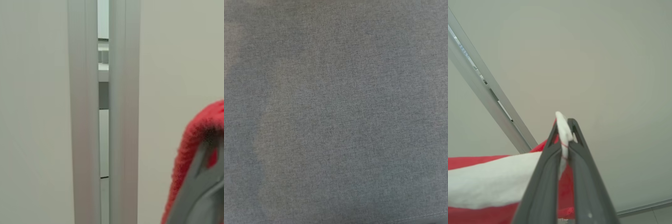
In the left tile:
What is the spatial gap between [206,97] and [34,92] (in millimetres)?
220

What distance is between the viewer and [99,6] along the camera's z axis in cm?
41.6

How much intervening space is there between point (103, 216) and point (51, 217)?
0.206 feet

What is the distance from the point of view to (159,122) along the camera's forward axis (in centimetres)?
44.4

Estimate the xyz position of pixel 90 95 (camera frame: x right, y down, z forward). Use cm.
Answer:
(-2.4, -2.0, 42.2)

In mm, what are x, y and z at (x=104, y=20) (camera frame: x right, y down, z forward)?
(-8, -112, 420)

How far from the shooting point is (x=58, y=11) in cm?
40.3

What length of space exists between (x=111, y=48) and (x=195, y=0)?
13.3 centimetres

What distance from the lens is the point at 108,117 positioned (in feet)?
1.417

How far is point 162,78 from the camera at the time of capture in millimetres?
438

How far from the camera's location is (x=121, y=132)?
0.436 metres

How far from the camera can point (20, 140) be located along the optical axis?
413mm

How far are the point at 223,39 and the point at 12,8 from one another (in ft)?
0.859

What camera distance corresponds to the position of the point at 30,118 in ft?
1.352

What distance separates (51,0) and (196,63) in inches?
7.53

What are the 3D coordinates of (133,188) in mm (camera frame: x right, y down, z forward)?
(29, 103, 451)

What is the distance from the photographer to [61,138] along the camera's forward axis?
42.2 centimetres
